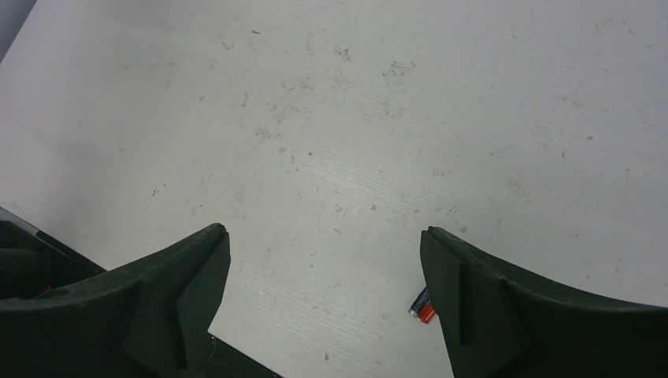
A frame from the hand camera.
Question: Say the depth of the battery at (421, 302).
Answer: about 325 mm

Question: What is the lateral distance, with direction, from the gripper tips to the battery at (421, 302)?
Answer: right 88 mm

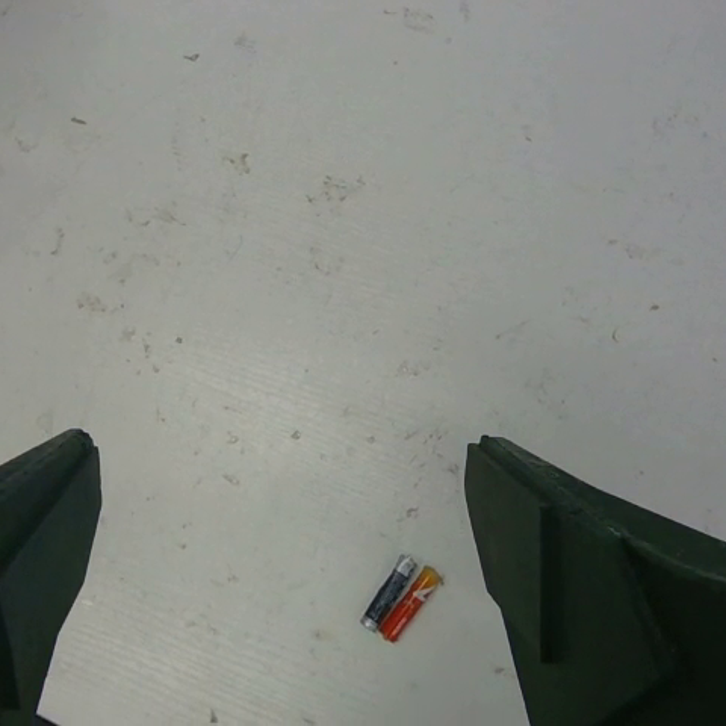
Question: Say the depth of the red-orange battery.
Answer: about 343 mm

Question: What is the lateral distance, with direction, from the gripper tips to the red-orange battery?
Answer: right 72 mm

